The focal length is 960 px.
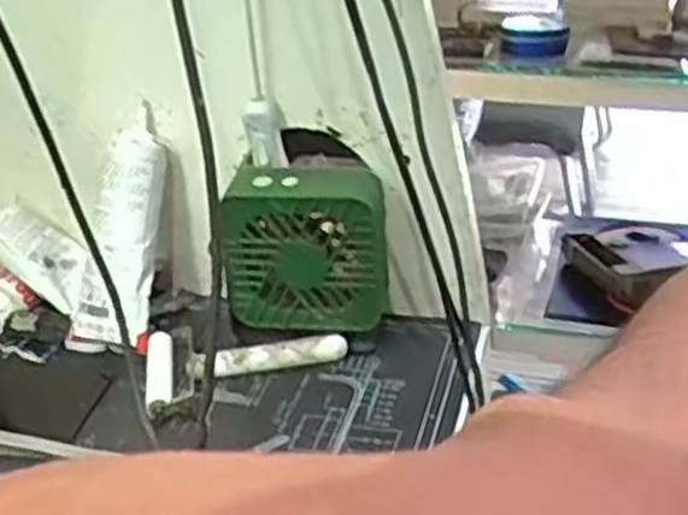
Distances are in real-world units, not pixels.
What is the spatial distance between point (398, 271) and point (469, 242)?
2.01 inches

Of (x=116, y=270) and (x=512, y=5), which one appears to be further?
(x=512, y=5)

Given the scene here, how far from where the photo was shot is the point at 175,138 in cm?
61.4

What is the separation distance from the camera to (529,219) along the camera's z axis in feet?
3.58

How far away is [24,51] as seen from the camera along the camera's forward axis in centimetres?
62.3

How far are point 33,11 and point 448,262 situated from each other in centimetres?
30.6

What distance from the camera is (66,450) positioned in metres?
0.55

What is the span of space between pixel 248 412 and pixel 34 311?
18.9 centimetres

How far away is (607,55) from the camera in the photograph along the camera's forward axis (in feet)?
2.50

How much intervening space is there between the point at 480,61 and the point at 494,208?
0.26m

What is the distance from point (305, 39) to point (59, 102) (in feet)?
0.60

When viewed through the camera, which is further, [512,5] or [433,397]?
[512,5]

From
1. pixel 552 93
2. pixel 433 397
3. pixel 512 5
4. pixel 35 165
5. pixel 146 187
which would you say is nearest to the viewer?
pixel 433 397

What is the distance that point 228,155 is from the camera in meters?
0.62

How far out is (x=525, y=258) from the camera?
1.11m

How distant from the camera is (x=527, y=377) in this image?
3.938ft

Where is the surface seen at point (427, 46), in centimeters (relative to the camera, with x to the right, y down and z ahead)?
(4.6, -11.8, 53.3)

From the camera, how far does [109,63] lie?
604 millimetres

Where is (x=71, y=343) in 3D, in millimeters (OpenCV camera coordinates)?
(-175, 55, 621)

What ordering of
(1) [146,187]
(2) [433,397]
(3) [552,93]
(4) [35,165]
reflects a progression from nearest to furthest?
(2) [433,397] → (1) [146,187] → (4) [35,165] → (3) [552,93]

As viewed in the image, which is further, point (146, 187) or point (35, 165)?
point (35, 165)

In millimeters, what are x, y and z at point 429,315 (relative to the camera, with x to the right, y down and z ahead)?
(56, 38, 623)

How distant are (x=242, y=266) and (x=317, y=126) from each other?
3.84 inches
